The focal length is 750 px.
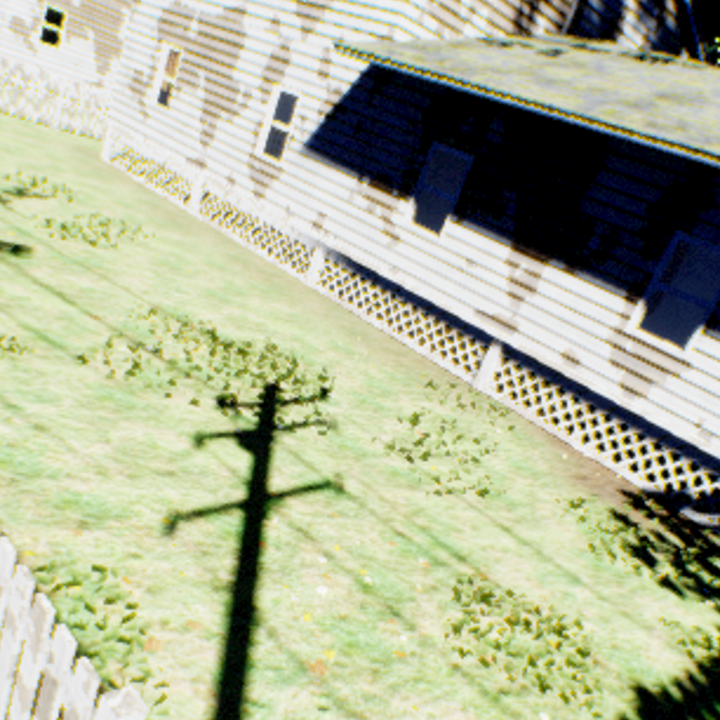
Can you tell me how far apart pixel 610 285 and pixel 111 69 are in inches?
1193

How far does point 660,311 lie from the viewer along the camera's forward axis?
71.0 feet

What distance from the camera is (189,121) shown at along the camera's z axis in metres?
20.0

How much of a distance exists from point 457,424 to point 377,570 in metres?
5.12

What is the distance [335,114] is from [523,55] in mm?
3839

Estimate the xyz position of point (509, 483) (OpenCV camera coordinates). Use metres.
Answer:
(1.94, 1.67, 9.79)

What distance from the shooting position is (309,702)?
4619mm

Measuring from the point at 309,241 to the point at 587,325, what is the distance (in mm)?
6923

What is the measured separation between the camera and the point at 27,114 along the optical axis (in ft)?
82.3

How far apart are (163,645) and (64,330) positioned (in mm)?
5605

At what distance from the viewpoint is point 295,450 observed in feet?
27.3

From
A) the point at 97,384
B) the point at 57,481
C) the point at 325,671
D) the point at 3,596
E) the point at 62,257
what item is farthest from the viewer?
the point at 62,257

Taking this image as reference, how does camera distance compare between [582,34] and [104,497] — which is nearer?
[104,497]

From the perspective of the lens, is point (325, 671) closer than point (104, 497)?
Yes

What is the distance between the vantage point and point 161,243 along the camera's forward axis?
51.5 feet

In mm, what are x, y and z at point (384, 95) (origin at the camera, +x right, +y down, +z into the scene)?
(442, -5011, 15549)

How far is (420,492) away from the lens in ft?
27.7

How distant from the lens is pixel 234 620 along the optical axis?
5139mm

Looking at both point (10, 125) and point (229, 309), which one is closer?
point (229, 309)

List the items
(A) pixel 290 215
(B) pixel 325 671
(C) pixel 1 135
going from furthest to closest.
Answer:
(C) pixel 1 135 > (A) pixel 290 215 > (B) pixel 325 671

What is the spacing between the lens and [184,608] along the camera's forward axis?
507cm

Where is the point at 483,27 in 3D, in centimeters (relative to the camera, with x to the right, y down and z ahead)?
(254, -679, 1696)

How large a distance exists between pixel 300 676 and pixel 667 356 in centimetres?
852
